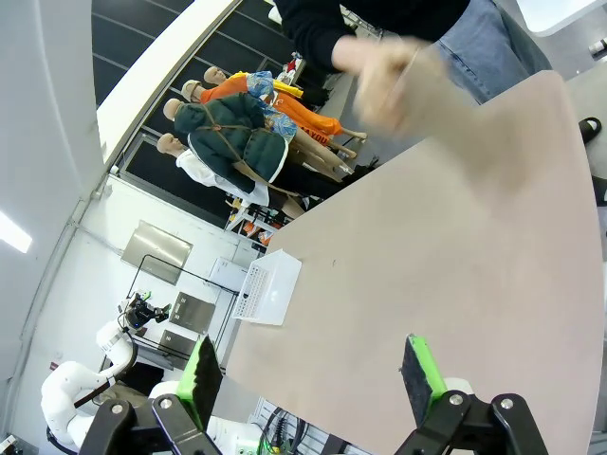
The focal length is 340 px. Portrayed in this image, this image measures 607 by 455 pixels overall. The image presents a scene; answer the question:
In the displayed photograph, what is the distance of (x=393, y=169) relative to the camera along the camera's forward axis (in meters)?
0.756

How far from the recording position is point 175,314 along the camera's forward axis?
154.76 inches

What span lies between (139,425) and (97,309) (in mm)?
4284

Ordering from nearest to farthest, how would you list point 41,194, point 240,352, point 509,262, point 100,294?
point 509,262, point 240,352, point 41,194, point 100,294

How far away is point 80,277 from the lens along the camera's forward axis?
3.502 m

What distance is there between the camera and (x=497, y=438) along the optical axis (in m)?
0.075

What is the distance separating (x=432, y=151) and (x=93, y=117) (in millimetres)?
3111

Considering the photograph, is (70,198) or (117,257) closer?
(70,198)

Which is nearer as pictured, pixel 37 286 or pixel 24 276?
pixel 24 276

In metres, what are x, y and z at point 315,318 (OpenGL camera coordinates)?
(0.021, -0.185, -0.776)

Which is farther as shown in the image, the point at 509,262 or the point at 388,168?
the point at 388,168

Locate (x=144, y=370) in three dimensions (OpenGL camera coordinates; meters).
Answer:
(-1.944, -1.592, -3.603)

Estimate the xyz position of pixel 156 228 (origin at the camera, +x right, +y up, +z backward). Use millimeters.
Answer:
(-1894, 113, -4075)

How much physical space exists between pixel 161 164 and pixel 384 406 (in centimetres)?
451.1

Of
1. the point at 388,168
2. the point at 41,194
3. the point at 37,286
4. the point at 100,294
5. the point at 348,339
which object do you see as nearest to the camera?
the point at 348,339

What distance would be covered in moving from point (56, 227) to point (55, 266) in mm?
558

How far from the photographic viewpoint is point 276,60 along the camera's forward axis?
5.200m

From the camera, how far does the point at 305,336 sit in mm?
777

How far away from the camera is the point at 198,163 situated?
2419 mm

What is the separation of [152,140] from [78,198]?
1.388 meters

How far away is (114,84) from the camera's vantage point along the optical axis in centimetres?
356.7

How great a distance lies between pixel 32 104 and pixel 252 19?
4744mm

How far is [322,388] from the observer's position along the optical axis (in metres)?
0.618
